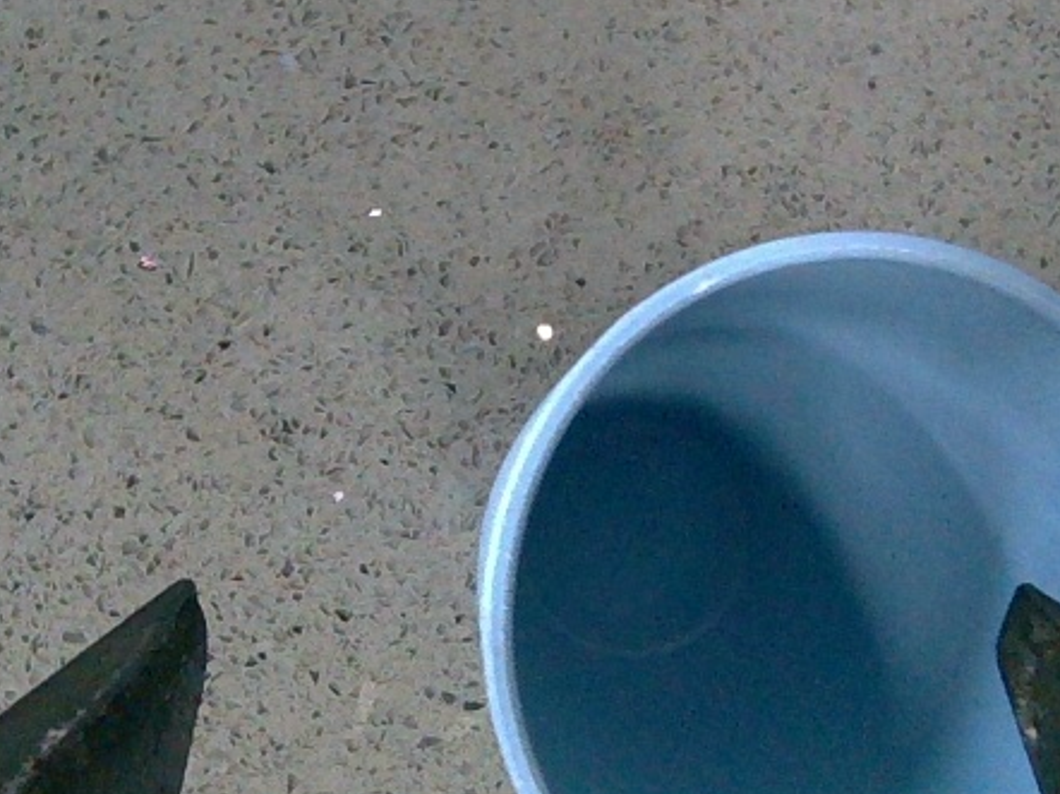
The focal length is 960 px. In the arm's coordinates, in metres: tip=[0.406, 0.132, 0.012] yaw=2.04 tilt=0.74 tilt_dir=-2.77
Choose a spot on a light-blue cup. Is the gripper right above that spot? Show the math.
Light-blue cup: pixel (773, 516)
Where the gripper would land: (505, 618)
Error right in the picture ≈ 0.052 m
Error up in the picture ≈ 0.021 m
Picture right, in the arm's axes = (cos(yaw), sin(yaw)) = (cos(2.04), sin(2.04)) = (-0.452, 0.892)
Picture up, in the arm's axes = (-sin(yaw), cos(yaw)) = (-0.892, -0.452)
Move = error right × picture right + error up × picture up = 0.052 × (-0.452, 0.892) + 0.021 × (-0.892, -0.452) = (-0.042, 0.037) m
Target = tip + move = (0.406, 0.132) + (-0.042, 0.037) = (0.364, 0.169) m
Distance to move = √((-0.042)² + 0.037²) = 0.056 m
Lined up (within 0.02 m)? 0.056 ≥ 0.02, so no
